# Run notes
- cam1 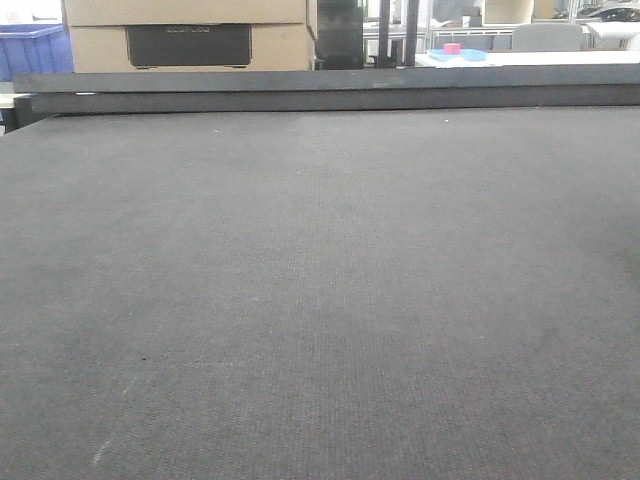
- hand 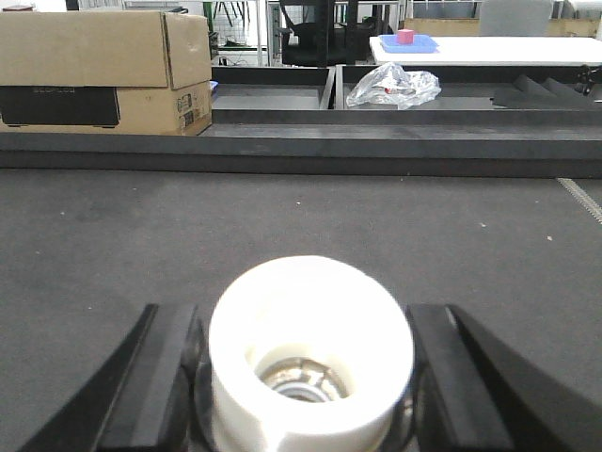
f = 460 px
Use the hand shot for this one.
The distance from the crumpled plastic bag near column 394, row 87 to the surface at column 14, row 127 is 42 in.
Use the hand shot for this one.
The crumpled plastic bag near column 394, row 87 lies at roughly 59 in from the camera.
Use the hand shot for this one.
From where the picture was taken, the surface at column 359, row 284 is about 5 in away.
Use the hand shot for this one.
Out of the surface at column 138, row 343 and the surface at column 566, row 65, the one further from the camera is the surface at column 566, row 65.
